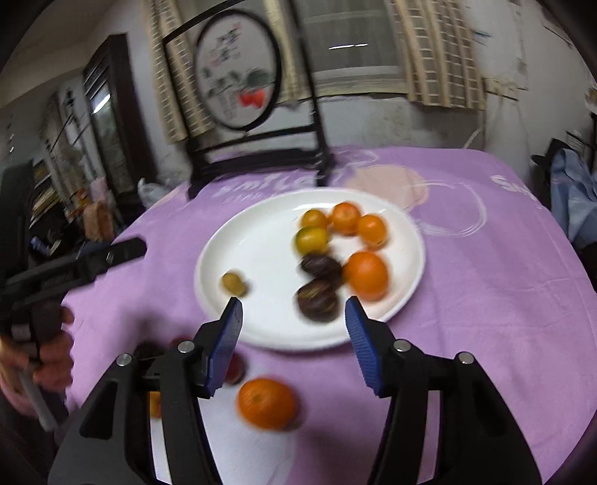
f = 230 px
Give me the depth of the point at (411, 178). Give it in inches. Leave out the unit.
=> 14.0
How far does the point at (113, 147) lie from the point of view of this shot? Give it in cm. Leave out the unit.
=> 116.7
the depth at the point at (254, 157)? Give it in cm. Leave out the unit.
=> 50.8
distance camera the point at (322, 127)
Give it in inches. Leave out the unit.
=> 16.2
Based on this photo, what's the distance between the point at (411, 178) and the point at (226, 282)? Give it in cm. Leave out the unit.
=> 34.2
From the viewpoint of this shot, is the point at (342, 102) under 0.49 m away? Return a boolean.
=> False
